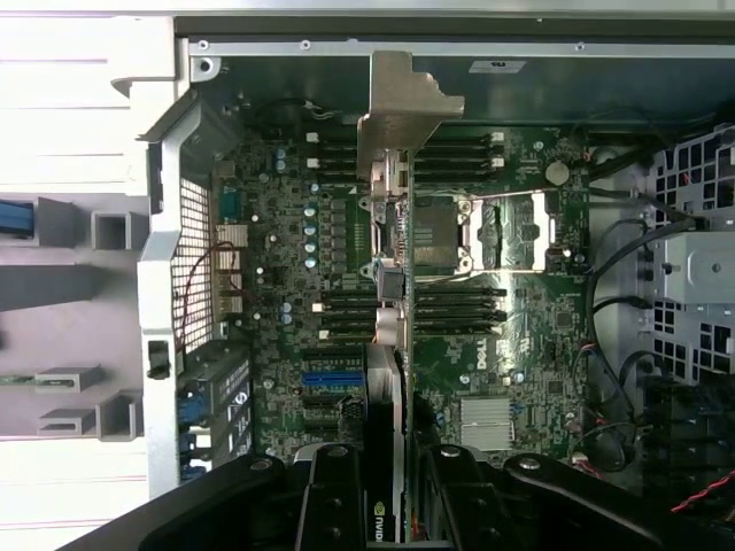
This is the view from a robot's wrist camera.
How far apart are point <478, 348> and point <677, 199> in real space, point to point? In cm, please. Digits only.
20.1
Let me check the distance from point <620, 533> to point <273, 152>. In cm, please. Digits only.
34.5
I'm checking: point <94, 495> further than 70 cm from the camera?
no
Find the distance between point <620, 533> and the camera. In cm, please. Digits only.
7.9
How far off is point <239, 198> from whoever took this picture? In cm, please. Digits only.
36.7
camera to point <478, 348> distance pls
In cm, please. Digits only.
38.0
